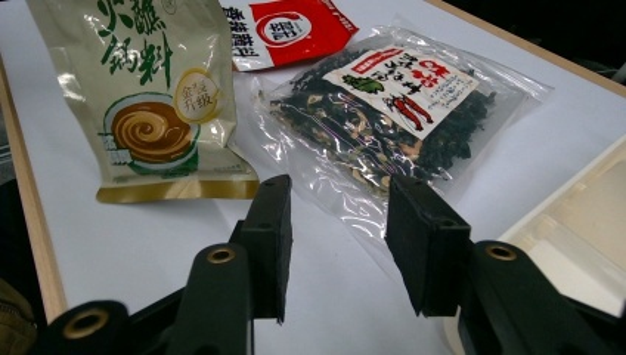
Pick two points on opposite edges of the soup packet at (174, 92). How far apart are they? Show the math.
Physical span ≈ 9.0 cm
Endpoints: (73, 111), (233, 82)
Span in the image = √((233 - 73)² + (111 - 82)²) = 163 px
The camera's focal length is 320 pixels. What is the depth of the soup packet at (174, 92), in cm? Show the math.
Distance = focal length · physical span / span in the image = 320 · 9.0 / 163 = 17.7 cm
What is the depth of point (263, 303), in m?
0.077
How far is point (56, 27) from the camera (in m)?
0.160
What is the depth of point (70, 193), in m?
0.221
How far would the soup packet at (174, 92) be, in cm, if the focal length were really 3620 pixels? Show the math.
Distance = focal length · physical span / span in the image = 3620 · 9.0 / 163 = 199.9 cm
